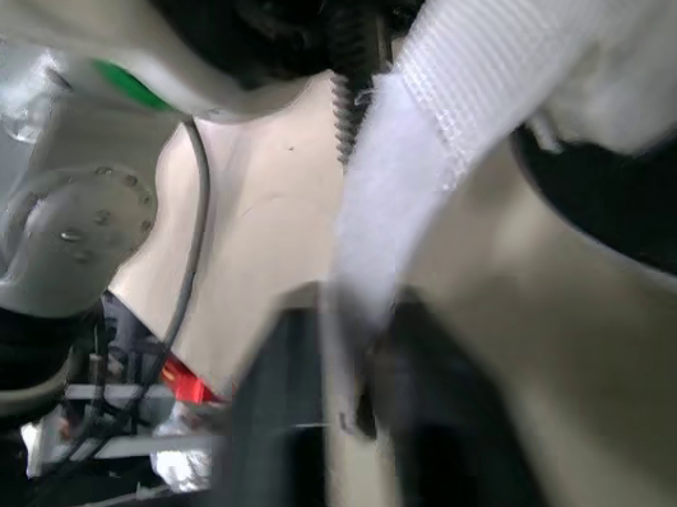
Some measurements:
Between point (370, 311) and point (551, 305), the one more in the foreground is point (370, 311).
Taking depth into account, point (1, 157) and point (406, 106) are 0.123m apart.
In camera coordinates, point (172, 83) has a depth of 0.098m.
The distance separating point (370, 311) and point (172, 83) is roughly 0.060m.
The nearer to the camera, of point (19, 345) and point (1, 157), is point (1, 157).
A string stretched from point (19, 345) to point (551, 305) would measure 0.179m.
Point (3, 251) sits 0.148m from the camera.
